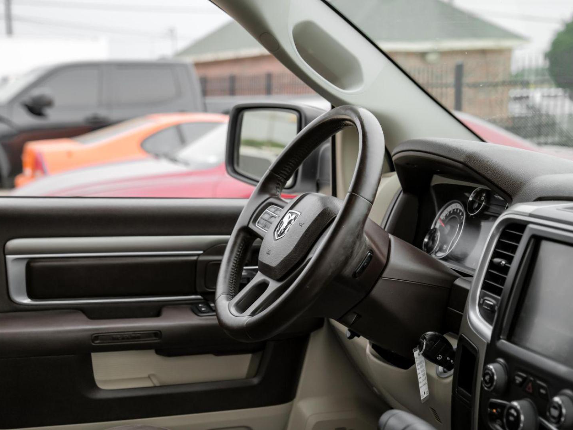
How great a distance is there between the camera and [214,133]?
4.08 m

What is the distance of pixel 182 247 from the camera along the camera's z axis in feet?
6.69

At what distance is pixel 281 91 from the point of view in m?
8.45

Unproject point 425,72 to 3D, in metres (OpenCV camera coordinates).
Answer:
(0.44, -0.45, 2.09)

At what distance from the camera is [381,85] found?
1748 millimetres

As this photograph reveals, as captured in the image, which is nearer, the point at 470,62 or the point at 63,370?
the point at 63,370

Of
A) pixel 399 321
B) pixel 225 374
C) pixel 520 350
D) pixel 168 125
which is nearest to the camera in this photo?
pixel 520 350

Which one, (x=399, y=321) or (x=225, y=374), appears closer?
(x=399, y=321)

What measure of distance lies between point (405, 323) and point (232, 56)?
46.0ft

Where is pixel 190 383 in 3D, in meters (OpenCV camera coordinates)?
(-0.28, 0.50, 1.98)

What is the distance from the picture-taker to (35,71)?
707 centimetres

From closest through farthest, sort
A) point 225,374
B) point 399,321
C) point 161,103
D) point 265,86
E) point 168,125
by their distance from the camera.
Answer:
point 399,321 → point 225,374 → point 168,125 → point 161,103 → point 265,86

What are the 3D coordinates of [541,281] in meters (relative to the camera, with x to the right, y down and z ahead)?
(0.42, 0.11, 1.11)

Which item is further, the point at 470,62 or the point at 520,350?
the point at 470,62

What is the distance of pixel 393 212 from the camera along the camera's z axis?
68.1 inches

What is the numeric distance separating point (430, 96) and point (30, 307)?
127 cm

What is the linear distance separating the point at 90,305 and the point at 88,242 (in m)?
0.19

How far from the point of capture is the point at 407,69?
1.77 meters

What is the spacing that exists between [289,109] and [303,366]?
793 millimetres

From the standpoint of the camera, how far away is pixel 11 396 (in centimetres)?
183

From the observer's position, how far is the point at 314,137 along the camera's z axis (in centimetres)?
147

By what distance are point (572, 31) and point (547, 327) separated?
1.45 meters

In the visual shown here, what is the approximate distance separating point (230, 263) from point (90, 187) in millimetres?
1881
